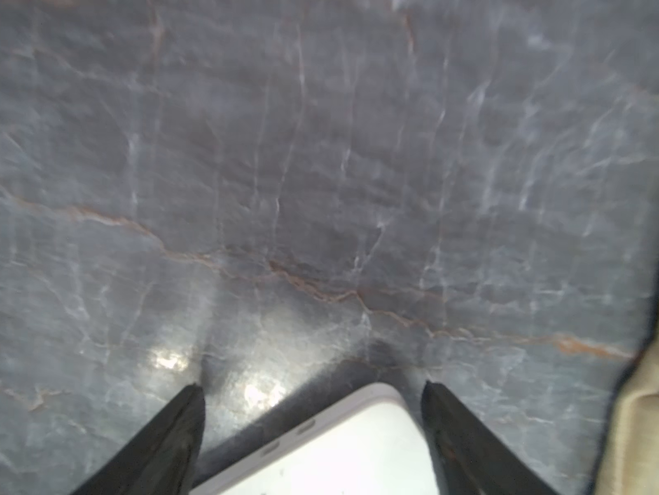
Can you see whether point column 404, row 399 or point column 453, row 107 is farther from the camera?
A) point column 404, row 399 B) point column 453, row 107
A
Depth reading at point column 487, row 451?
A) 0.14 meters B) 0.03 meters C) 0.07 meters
C
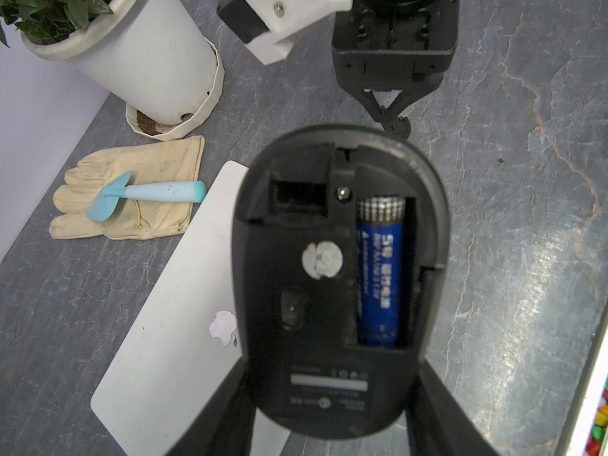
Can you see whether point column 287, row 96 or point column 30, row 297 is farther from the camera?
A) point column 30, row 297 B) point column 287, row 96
A
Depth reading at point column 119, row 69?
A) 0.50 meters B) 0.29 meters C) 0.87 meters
B
